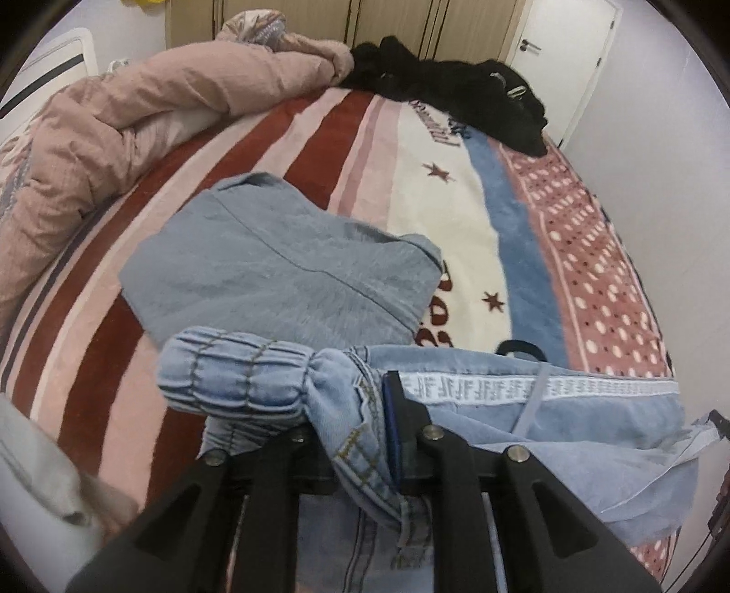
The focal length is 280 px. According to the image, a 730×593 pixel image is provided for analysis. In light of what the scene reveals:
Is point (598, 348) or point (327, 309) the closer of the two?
point (327, 309)

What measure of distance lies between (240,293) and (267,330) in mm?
44

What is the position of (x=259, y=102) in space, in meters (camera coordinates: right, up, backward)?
(-0.216, 0.429, -0.440)

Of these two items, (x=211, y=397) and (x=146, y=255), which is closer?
(x=211, y=397)

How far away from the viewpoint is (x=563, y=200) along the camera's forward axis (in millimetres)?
419

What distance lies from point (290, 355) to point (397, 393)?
0.040m

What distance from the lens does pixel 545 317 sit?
25.9cm

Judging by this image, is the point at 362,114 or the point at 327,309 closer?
the point at 327,309

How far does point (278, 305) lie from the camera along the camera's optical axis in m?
0.189

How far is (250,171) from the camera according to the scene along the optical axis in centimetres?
34.0

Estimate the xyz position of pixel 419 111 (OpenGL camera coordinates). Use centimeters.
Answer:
(13.4, 46.8, -53.9)

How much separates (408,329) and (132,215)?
40.8 centimetres

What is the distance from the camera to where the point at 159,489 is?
13.1cm

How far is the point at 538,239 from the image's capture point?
0.327m

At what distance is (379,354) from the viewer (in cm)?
16.9

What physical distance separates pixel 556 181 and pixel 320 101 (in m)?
0.570

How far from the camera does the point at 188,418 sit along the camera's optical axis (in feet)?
0.545

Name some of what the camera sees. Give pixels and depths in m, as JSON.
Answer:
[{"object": "pants", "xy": [525, 424], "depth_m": 0.177}, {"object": "already folded garment", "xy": [283, 269], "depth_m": 0.208}]
